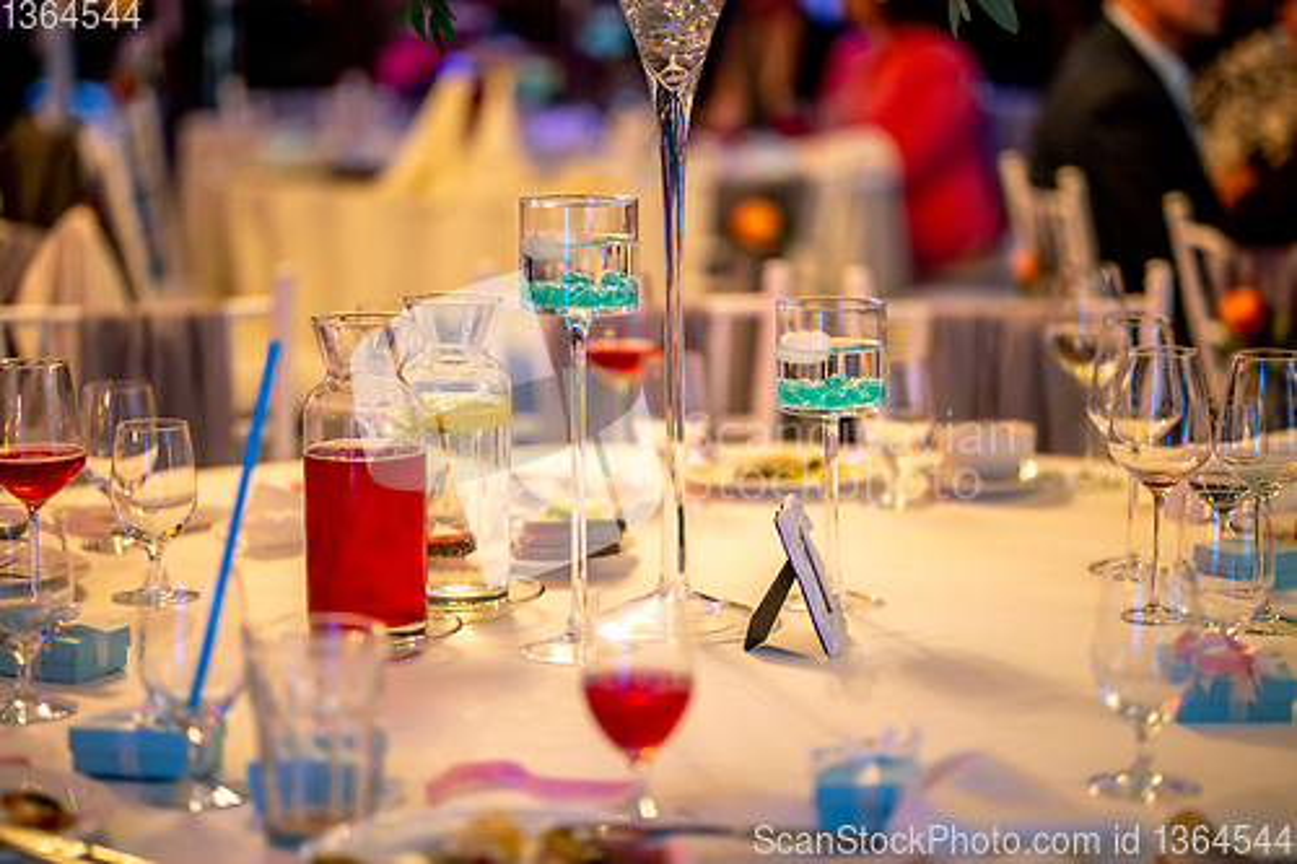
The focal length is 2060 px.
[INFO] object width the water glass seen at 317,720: 0.2 feet
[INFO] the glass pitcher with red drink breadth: 0.3 feet
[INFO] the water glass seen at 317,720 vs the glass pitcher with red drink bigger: the glass pitcher with red drink
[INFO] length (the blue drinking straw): 0.8 feet
